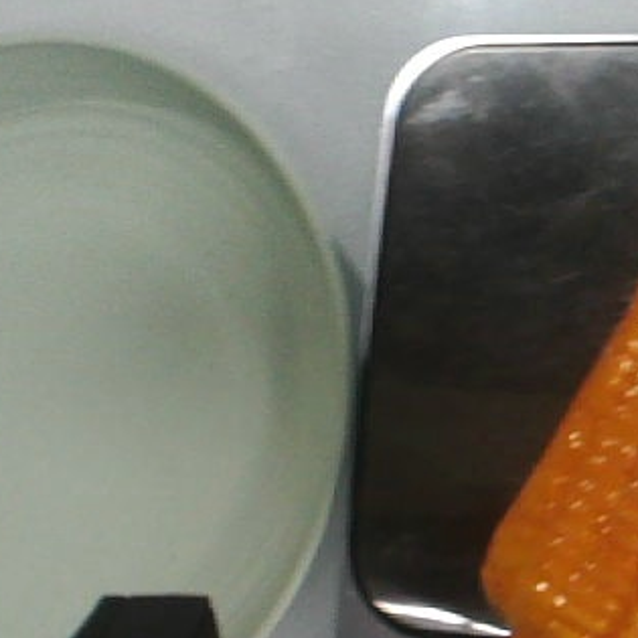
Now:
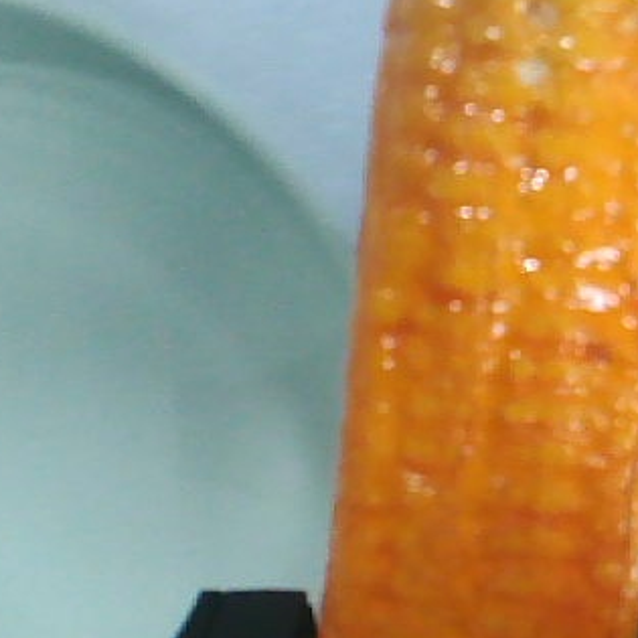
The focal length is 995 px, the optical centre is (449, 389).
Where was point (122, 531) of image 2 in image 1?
[142, 451]
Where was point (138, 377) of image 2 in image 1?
[166, 340]
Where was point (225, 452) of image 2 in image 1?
[222, 396]
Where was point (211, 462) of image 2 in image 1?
[211, 403]
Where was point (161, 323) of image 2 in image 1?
[187, 301]
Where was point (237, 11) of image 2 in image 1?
[264, 92]
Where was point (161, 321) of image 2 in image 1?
[187, 300]
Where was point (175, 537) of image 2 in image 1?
[179, 457]
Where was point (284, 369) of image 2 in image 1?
[269, 337]
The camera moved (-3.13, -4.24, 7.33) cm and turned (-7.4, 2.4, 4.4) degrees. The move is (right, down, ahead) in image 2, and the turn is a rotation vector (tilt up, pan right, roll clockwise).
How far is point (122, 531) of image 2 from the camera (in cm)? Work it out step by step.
Match in image 1: (142, 451)
Lens distortion: small
Without the rotation = (142, 451) rotated by (7.4, -2.4, -4.4) degrees = (97, 348)
Disparity in y = 348 - 531 = -183 px
Pixels from centre = 348 - 389 = -41 px
Depth = (focal length · move down - pixels from centre · move ahead) / disparity = (995 · (-4.24) - (-41) · 7.33) / (-183) = (-4218.8 - (-300.53)) / (-183) = -3918.27 / (-183) = 21.4 cm
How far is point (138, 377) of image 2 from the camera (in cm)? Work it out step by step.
Match in image 1: (166, 340)
Lens distortion: small
Without the rotation = (166, 340) rotated by (7.4, -2.4, -4.4) degrees = (108, 232)
Disparity in y = 232 - 377 = -145 px
Pixels from centre = 232 - 389 = -157 px
Depth = (focal length · move down - pixels from centre · move ahead) / disparity = (995 · (-4.24) - (-157) · 7.33) / (-145) = (-4218.8 - (-1150.81)) / (-145) = -3067.99 / (-145) = 21.2 cm
